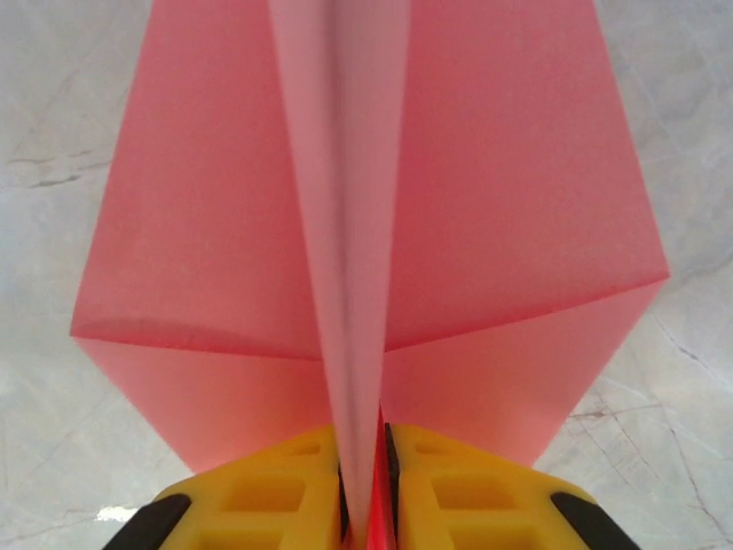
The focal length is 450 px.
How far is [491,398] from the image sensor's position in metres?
0.101

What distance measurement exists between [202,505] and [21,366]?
69 millimetres

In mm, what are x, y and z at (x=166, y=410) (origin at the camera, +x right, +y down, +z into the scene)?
(-45, 31, 103)

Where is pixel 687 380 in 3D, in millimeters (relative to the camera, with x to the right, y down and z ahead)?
(74, 24, 101)

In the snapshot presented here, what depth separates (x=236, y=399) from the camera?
10.2 centimetres

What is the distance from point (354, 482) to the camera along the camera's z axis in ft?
0.225

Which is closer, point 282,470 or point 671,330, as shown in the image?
point 282,470

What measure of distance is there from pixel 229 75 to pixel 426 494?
77 mm

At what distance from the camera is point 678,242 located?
91 millimetres

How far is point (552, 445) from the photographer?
0.352ft

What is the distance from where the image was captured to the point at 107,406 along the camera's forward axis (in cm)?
10.4

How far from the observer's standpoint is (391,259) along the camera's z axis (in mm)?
92

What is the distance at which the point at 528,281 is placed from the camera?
0.092 meters

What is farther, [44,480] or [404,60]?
[44,480]

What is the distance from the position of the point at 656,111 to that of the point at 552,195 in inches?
0.92

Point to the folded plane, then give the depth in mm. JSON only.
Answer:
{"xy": [491, 219], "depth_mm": 88}

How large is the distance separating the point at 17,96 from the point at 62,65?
1.1cm
